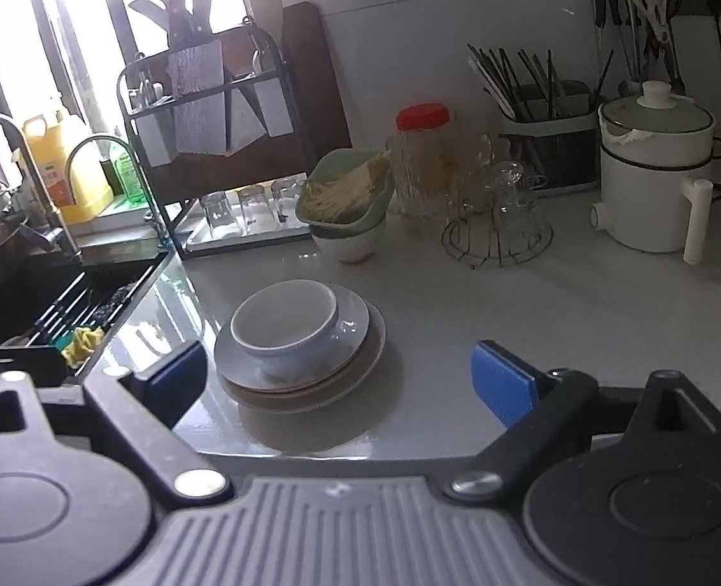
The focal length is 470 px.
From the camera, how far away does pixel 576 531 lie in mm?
47

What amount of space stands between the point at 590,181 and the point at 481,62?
0.281 m

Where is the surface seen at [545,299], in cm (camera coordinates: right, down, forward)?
(22.8, 1.2, 54.9)

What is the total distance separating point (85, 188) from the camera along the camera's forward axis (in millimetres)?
968

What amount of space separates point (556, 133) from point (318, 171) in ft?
1.264

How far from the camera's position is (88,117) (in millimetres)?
992

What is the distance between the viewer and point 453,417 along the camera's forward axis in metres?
0.443

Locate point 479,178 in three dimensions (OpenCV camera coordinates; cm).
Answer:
(17.6, -16.3, 65.3)

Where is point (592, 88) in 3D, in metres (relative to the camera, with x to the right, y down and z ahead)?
(0.419, -0.347, 0.699)

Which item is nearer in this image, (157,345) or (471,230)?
(157,345)

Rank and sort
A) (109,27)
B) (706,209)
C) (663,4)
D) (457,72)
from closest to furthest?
(706,209)
(663,4)
(457,72)
(109,27)

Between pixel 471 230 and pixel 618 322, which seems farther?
pixel 471 230

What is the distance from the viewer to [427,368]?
505 mm

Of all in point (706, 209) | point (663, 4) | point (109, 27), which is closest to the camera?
point (706, 209)

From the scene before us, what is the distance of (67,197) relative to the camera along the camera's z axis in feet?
3.114

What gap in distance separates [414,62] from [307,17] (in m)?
0.200

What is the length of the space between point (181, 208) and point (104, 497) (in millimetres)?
865

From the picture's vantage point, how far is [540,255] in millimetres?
619

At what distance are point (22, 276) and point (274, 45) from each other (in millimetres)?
888

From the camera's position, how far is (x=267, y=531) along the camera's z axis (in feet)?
0.163

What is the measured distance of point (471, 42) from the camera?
691mm

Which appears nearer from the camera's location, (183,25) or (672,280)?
(672,280)

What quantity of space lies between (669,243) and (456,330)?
12.67 inches
